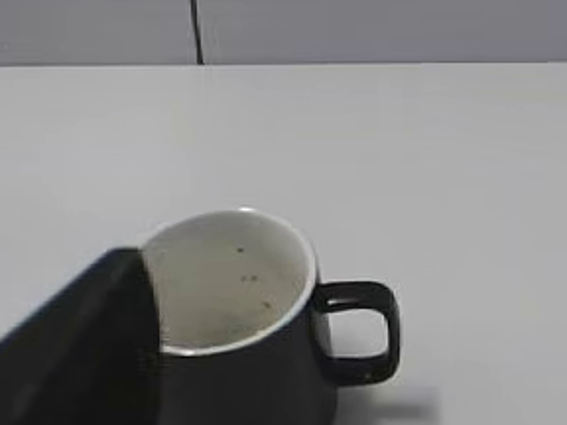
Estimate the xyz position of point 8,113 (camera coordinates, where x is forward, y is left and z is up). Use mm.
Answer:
(627, 167, 63)

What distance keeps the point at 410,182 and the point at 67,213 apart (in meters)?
0.188

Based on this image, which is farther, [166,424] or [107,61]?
[107,61]

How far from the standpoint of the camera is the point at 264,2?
62.6 centimetres

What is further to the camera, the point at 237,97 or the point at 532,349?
the point at 237,97

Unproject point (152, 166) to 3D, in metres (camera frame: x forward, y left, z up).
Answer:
(0.577, 0.075, 0.027)

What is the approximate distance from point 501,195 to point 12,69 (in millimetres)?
335

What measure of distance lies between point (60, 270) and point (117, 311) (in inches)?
16.58

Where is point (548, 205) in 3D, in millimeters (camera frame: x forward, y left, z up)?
(526, -147, 3)

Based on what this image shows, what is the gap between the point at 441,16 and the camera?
619mm

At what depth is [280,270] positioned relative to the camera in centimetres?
42.3

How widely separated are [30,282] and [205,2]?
0.714ft

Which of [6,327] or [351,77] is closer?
[6,327]

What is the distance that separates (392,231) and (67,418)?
1.411ft

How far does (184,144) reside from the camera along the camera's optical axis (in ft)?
1.938

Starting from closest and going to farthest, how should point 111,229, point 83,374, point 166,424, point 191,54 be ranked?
point 83,374 → point 166,424 → point 111,229 → point 191,54

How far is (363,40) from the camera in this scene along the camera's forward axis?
637 mm

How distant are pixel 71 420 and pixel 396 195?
451 mm

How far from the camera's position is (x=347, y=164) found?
1.855 feet

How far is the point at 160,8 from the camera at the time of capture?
0.635 m

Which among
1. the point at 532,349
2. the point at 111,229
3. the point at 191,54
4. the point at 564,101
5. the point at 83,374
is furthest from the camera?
the point at 191,54

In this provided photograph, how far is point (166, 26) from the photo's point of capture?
25.34 inches

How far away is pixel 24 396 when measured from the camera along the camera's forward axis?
0.296 ft
